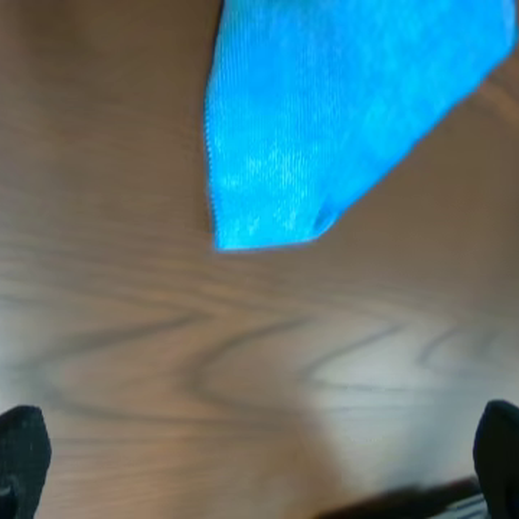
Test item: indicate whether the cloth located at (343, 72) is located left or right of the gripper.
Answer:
right
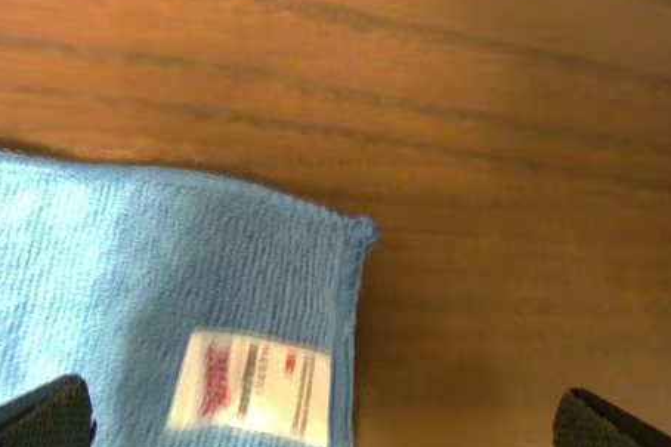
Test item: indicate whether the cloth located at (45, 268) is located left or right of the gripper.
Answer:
left
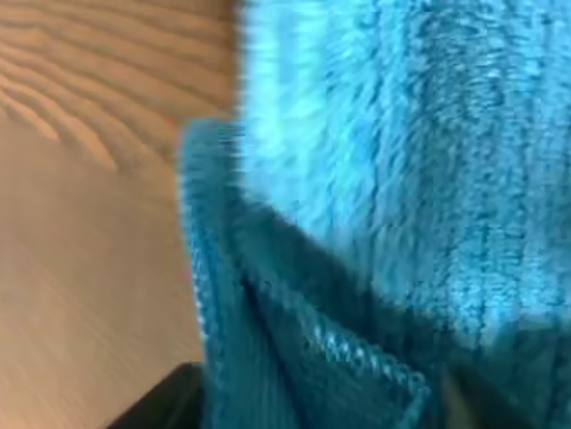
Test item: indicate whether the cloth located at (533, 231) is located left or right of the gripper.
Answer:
right
